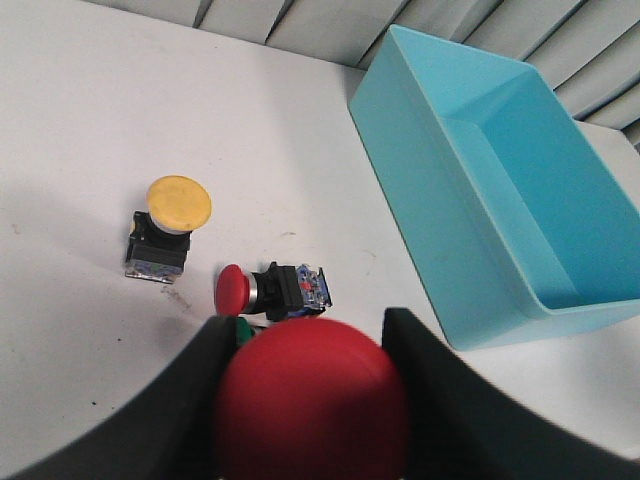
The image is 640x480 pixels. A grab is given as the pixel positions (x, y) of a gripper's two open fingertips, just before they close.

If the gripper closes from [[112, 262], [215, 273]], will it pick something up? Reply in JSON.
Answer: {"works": false, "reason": "slips"}

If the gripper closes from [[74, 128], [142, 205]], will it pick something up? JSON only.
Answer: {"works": false, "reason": "finger_hits_object"}

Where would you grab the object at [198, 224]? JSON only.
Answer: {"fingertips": [[116, 220], [215, 234]]}

